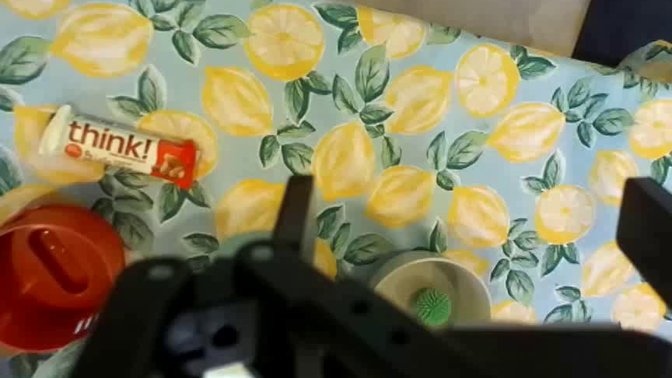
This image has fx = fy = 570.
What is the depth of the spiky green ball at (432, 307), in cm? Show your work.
Actual span ≈ 4.4 cm
Opposite edges: (411, 307), (451, 307)
Span in pixels = 451 - 411 = 40 px
Depth = focal length * actual span / span in pixels = 570 * 4.4 / 40 = 62.7 cm
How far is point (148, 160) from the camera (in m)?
0.54
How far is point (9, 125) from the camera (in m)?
0.53
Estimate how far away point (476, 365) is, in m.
0.08
